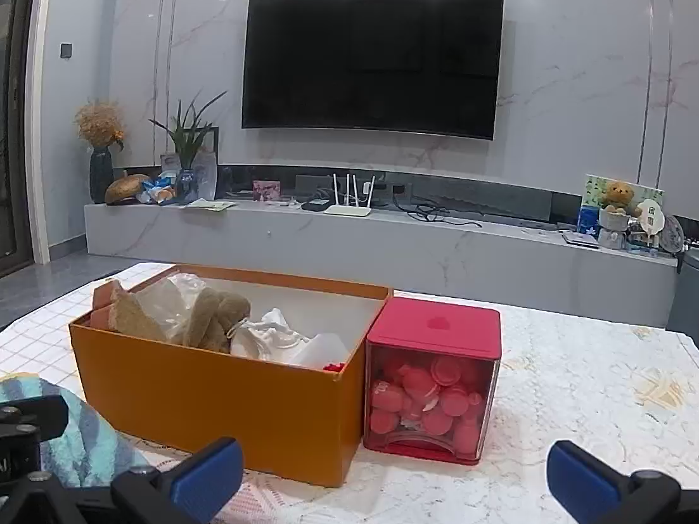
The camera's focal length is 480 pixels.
**Question:** Measure the width of the box at (434,356) from the image. Use mm. Return JSON.
**Answer:** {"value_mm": 109}

**Question:** Looking at this picture, how long is the box at (434,356) in mm? Return JSON.
**Answer:** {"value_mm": 152}

**Question:** What depth would a depth sensor at the camera report for the box at (434,356) in mm? Return JSON.
**Answer:** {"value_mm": 391}

